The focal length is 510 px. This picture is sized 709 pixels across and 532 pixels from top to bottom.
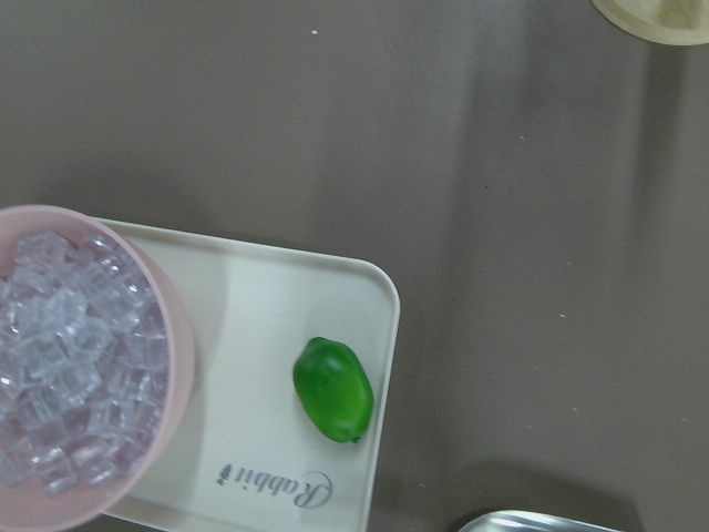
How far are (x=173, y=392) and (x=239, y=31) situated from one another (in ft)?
0.95

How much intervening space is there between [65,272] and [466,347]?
0.29 m

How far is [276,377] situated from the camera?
0.39 meters

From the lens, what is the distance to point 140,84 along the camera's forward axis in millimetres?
429

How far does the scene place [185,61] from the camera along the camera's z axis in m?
0.42

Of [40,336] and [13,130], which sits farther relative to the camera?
[13,130]

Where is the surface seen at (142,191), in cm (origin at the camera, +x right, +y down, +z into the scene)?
(-17.5, -6.0, 42.1)

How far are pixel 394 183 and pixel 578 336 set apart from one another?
17.0 centimetres

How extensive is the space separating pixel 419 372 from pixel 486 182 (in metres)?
0.15

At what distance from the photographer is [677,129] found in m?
0.36

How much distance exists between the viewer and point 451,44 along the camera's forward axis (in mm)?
388

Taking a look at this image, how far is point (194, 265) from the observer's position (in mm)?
406

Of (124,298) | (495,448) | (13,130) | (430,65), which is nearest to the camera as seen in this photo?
(124,298)

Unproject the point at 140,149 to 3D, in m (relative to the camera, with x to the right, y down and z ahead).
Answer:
(-0.179, -0.096, 0.424)

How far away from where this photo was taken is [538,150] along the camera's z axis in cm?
37.1

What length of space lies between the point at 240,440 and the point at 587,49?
38.6 centimetres

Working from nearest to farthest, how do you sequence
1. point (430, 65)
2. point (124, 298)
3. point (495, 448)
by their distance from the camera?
point (124, 298)
point (495, 448)
point (430, 65)

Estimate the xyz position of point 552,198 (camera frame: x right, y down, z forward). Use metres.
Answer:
(0.140, -0.047, 0.367)

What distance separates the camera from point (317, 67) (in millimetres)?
405

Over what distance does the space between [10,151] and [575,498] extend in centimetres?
52.7

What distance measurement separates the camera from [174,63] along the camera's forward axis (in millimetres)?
426

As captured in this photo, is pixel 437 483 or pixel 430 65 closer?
pixel 437 483

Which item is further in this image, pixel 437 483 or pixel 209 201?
pixel 209 201
